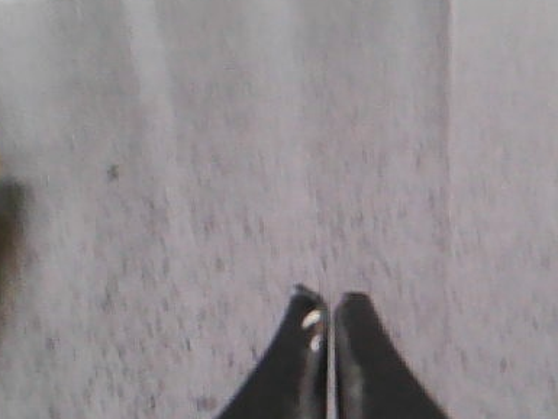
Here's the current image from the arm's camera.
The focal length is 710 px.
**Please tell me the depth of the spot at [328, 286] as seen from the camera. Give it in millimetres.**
It's roughly 254 millimetres from the lens.

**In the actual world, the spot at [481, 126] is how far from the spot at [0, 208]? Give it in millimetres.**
Close to 228 millimetres.

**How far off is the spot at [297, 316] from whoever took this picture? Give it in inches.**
4.2 inches from the camera.

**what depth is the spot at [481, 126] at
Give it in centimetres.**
34.9 centimetres.

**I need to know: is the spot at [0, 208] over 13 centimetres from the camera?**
Yes.

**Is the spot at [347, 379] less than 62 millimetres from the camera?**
No.

